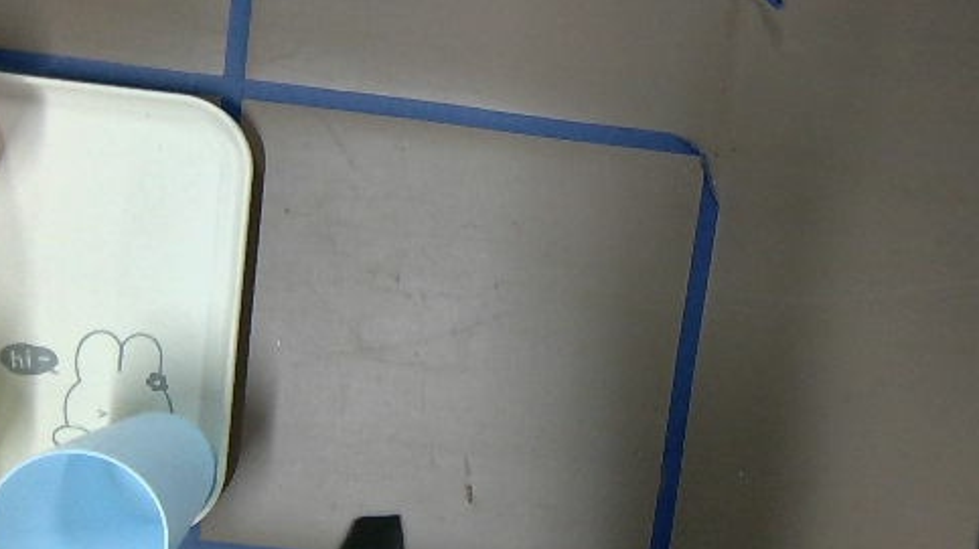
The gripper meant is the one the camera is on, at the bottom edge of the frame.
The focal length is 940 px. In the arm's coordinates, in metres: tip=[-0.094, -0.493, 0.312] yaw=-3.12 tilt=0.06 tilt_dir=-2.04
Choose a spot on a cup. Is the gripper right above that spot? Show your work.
Cup: at (84, 525)
Where the gripper would land: (640, 270)
Error right in the picture ~ -0.264 m
Error up in the picture ~ -0.108 m
Picture right, in the arm's axes = (cos(yaw), sin(yaw)) = (cos(-3.12), sin(-3.12)) = (-1.000, -0.022)
Picture up, in the arm's axes = (-sin(yaw), cos(yaw)) = (0.022, -1.000)
Move = error right * picture right + error up * picture up = -0.264 * (-1.000, -0.022) + (-0.108) * (0.022, -1.000) = (0.262, 0.114) m
New position = tip + move = (-0.094, -0.493) + (0.262, 0.114) = (0.168, -0.379) m
Distance to move = sqrt(0.262**2 + 0.114**2) = 0.286 m
Lined up (within 0.02 m)? 0.286 >= 0.02, so no
